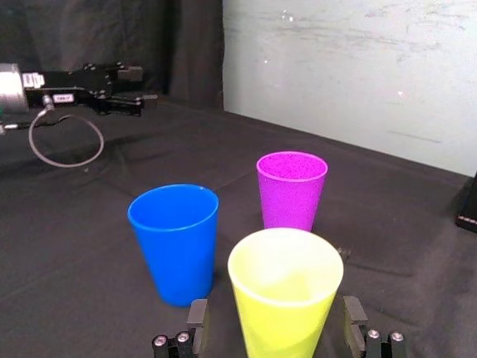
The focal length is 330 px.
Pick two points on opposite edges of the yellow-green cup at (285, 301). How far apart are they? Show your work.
Real size ~ 5.1 cm
Edges: (236, 301), (331, 301)
Size in the image = 331 - 236 = 95 px
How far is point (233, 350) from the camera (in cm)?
22.7
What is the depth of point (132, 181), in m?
0.443
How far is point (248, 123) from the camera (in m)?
0.661
